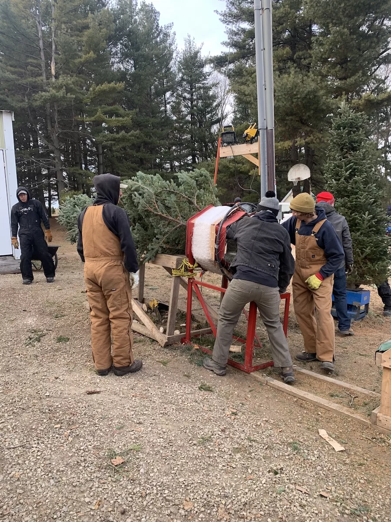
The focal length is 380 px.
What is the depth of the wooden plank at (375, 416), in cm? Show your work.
Opposite edges: (378, 406), (374, 425)
Actual span ≈ 16.0 cm
Apparent span = sqrt((378 - 374)^2 + (425 - 406)^2) = 19 px
Distance = focal length * actual span / apparent span = 380 * 16.0 / 19 = 320.0 cm
